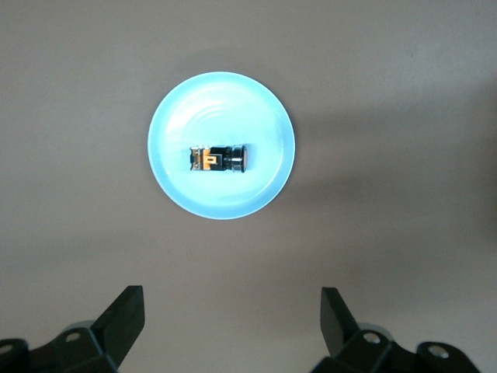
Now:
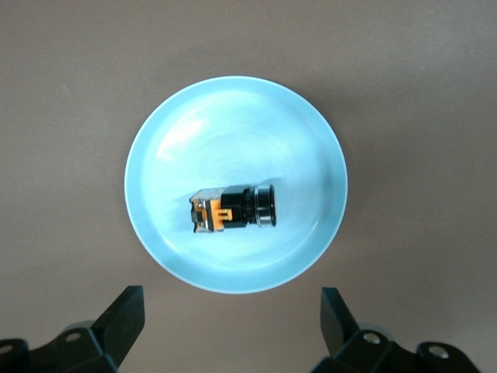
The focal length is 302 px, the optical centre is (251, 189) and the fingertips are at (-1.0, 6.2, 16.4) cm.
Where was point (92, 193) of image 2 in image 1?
[125, 140]
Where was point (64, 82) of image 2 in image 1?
[117, 62]
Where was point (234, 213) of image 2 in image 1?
[217, 159]
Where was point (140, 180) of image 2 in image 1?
[158, 134]
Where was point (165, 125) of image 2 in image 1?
[180, 99]
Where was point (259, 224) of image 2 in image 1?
[233, 170]
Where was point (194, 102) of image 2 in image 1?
[201, 86]
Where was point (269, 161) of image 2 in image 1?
[245, 131]
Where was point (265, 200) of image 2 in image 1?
[238, 154]
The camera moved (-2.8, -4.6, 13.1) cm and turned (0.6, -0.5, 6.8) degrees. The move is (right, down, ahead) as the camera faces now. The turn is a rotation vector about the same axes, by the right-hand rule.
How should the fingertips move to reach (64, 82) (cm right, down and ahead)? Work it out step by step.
Match in image 1: (117, 62)
Lens distortion: small
With the camera's turn undone = (117, 62) rotated by (-0.6, 0.5, -6.8) degrees = (107, 83)
Parallax in x = 107 − 64 = 43 px
Pixels from centre = 107 − 251 = -144 px
Depth = (focal length × move right − pixels from centre × move ahead) / parallax = (302 × (-2.8) − (-144) × 13.1) / 43 = (-845.6 − (-1886.4)) / 43 = 1040.8 / 43 = 24.2 cm
Right of the camera ≈ -15.1 cm
Down from the camera ≈ -8.7 cm
From the fingertips = (right, down, depth) − fingertips = (-15.1, -8.7, 24.2) − (-1.0, 6.2, 16.4) = (-14.1, -14.9, 7.8) cm
Between the fingers? no
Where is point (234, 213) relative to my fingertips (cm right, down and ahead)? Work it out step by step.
Match in image 1: (217, 159)
Lens distortion: small
With the camera's turn undone = (217, 159) rotated by (-0.6, 0.5, -6.8) degrees = (217, 166)
Parallax in y = 166 − 213 = -47 px
Pixels from centre = 166 − 189 = -23 px
Depth = (focal length × move down − pixels from centre × move ahead) / parallax = (302 × (-4.6) − (-23) × 13.1) / (-47) = (-1389.2 − (-301.3)) / (-47) = -1087.9 / (-47) = 23.1 cm
Right of the camera = (x − centre x) × depth / focal length = (234 − 251) × 23.1 / 302 = -1.3 cm
Down from the camera = (y − centre y) × depth / focal length = (213 − 189) × 23.1 / 302 = 1.8 cm
From the fingertips = (right, down, depth) − fingertips = (-1.3, 1.8, 23.1) − (-1.0, 6.2, 16.4) = (-0.3, -4.4, 6.7) cm
Between the fingers? no
